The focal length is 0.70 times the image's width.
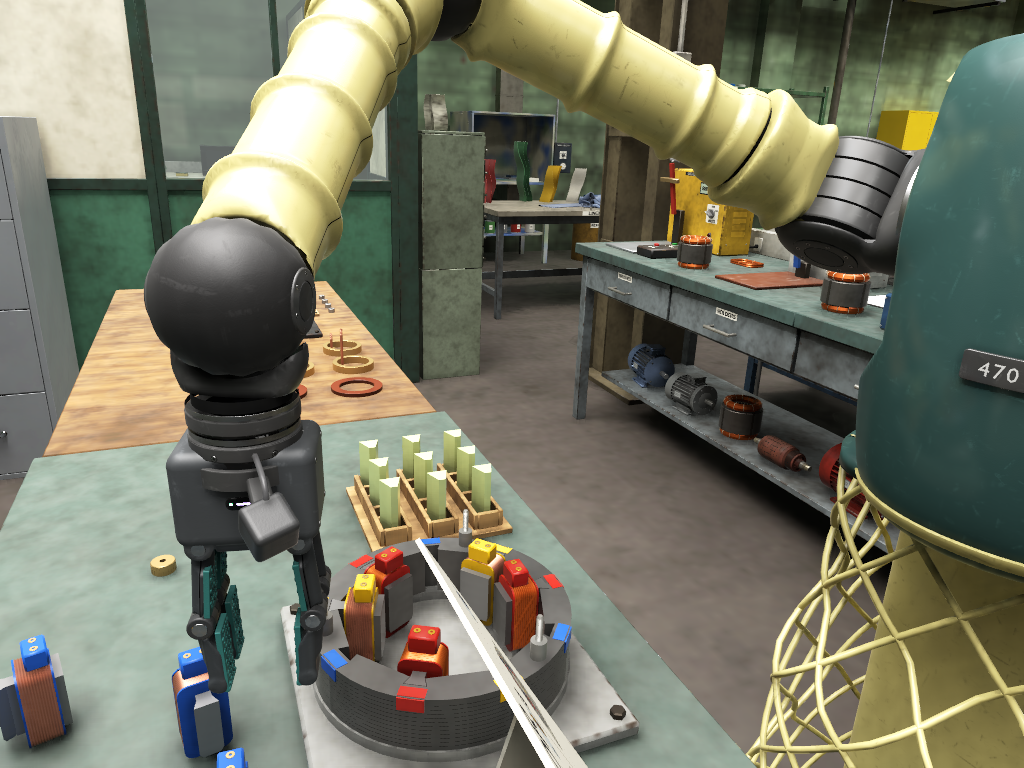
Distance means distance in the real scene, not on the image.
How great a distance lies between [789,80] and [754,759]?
31.655ft

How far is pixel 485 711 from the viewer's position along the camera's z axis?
1.869ft

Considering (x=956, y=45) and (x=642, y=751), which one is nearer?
(x=642, y=751)

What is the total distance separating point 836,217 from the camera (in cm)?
77.1

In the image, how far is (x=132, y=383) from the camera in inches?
57.87

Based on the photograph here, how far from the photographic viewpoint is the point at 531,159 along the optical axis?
26.100 feet

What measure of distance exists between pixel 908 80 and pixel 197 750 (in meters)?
11.979

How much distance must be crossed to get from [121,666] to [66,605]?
0.135 metres

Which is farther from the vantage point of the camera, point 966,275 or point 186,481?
point 966,275

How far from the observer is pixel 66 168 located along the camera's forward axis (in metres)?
3.087

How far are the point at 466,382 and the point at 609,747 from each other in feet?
11.393

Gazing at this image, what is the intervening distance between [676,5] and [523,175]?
8.526 ft

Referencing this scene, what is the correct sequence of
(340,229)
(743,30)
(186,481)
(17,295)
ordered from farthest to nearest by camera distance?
(743,30), (17,295), (340,229), (186,481)

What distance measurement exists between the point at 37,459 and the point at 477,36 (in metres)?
0.894

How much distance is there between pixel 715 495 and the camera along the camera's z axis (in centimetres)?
286.7

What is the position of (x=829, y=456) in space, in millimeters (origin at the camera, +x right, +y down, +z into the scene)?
(1041, 238, 2374)

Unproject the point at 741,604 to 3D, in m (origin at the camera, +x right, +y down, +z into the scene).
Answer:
(0.697, 0.669, 2.198)

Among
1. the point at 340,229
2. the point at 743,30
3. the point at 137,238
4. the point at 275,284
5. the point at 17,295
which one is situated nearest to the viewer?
the point at 275,284

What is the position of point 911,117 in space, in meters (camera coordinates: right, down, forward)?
(5.345, -3.566, 9.685)

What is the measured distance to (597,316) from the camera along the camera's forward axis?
4.179 m

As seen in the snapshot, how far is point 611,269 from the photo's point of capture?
3114 mm

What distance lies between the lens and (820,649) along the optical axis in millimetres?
909
